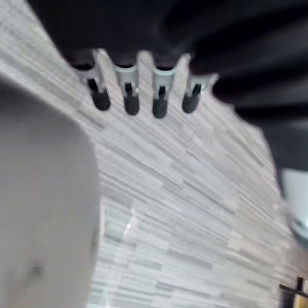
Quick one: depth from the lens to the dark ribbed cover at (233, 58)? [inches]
3.8
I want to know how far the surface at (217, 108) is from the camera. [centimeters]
90.0
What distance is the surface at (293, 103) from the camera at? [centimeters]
10.2
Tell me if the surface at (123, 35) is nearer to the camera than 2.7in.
nope
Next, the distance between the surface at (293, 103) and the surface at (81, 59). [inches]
5.2
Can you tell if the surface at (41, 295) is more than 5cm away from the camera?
yep
